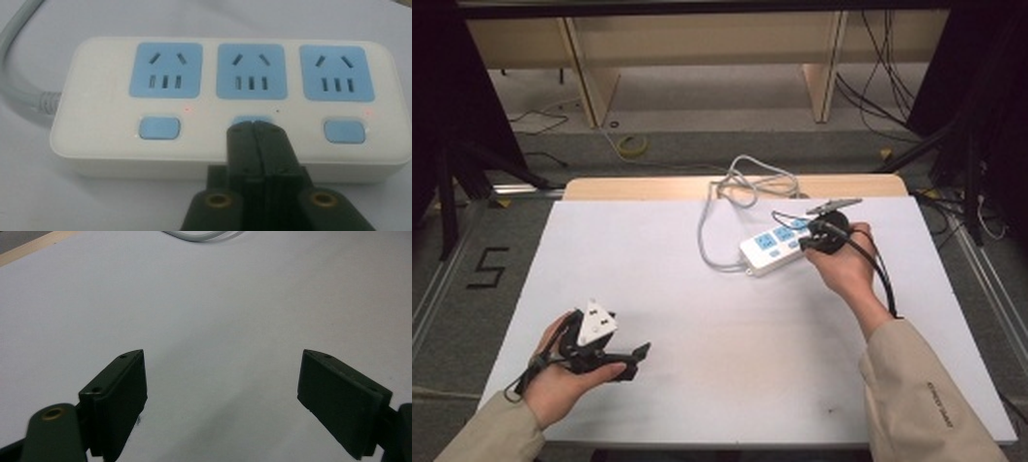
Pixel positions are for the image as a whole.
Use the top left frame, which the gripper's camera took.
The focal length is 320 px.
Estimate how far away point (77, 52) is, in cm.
16.6
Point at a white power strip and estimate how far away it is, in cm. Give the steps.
Position in the image: (233, 108)
Edges: (58, 105), (407, 112)
Size in the image = √((407 − 58)² + (112 − 105)²) = 349 px
Physical size ≈ 16.4 cm
Depth = focal length × physical size ÷ size in the image = 320 × 16.4 ÷ 349 = 15.0 cm
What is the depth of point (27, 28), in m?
0.211
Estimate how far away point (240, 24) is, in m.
0.213
